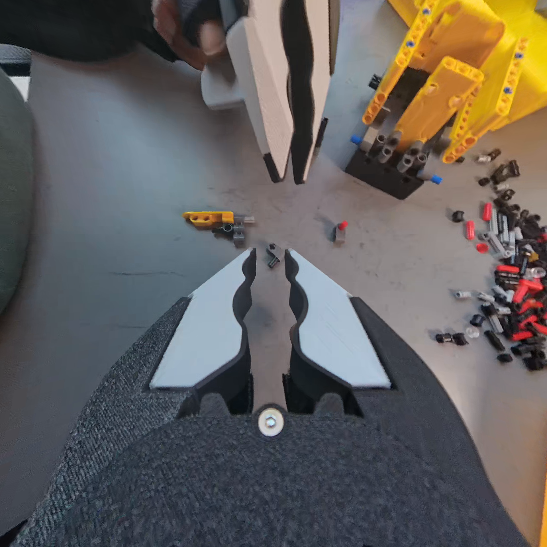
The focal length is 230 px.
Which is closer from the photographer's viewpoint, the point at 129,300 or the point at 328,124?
the point at 129,300

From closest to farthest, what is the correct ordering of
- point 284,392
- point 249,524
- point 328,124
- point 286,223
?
point 249,524 → point 284,392 → point 286,223 → point 328,124

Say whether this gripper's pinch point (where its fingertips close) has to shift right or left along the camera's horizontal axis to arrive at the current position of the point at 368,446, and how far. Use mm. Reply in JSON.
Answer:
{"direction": "right", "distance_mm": 20}

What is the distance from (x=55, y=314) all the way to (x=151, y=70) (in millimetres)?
215

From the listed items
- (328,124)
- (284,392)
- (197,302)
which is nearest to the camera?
(197,302)

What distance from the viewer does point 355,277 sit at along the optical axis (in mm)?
178

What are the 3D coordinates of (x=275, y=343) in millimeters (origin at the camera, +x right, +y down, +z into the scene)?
(1, 50, 163)

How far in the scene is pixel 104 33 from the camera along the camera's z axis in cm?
18.8

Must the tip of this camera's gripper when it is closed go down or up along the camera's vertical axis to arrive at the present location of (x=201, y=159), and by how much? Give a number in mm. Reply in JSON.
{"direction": "up", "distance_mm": 79}

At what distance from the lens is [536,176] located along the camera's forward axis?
213 millimetres

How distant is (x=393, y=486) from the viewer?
0.043 metres

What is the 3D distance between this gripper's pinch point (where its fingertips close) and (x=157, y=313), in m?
0.091

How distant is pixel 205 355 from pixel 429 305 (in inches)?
7.01

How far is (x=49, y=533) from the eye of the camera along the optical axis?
4.0 centimetres

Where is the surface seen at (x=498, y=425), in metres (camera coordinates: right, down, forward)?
(0.160, 0.108, 0.163)

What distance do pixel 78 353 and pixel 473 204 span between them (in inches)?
12.87

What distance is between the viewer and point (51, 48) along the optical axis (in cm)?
19.0

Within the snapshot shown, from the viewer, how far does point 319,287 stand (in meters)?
0.100

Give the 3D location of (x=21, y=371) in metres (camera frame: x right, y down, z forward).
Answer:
(-0.160, 0.062, 0.145)

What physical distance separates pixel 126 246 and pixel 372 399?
0.180 metres

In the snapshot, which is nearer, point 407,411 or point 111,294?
point 407,411

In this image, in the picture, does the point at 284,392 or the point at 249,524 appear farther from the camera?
the point at 284,392

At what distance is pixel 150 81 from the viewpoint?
7.86 inches

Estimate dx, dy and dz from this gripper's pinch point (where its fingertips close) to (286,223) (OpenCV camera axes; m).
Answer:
(0.011, -0.025, 0.030)

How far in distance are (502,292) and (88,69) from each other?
38.6 cm

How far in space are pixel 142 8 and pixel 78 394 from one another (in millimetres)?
308

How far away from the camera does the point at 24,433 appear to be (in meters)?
0.138
